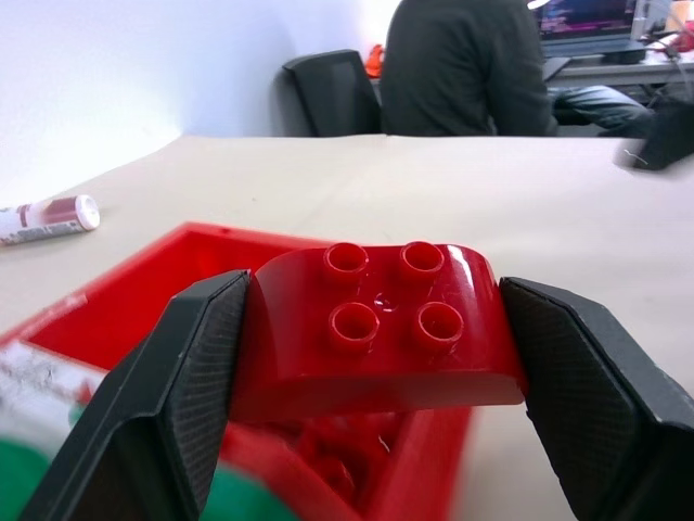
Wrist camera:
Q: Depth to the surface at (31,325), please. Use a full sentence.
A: The camera is separated from the surface at (31,325) by 18.8 centimeters.
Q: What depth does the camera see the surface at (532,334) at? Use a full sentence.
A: From the lens, the surface at (532,334) is about 8.4 centimeters away.
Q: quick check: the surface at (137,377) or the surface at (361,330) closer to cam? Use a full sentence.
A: Measured from the camera, the closer of the surface at (137,377) and the surface at (361,330) is the surface at (137,377).
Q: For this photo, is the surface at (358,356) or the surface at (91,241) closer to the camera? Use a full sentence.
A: In the depth comparison of the surface at (358,356) and the surface at (91,241), the closer one is the surface at (358,356).
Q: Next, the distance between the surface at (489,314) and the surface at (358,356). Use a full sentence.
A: A straight line from the surface at (489,314) to the surface at (358,356) would be 2.9 centimeters long.
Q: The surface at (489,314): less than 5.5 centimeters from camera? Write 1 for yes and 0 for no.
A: 0
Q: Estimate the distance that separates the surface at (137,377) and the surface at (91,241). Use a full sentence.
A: The estimated distance from the surface at (91,241) to the surface at (137,377) is 48.2 centimeters.
